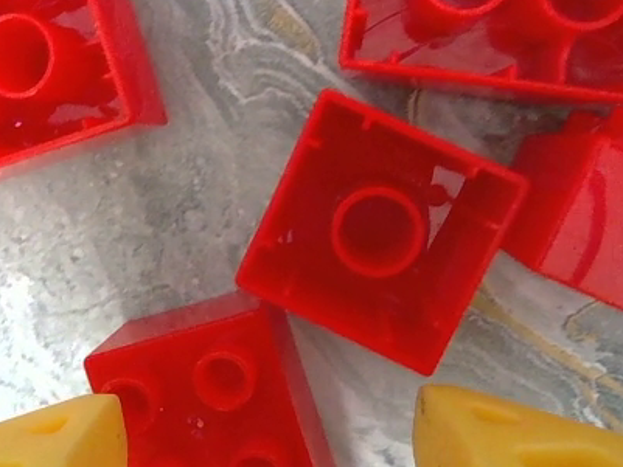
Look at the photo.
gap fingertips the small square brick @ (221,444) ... 11 millimetres
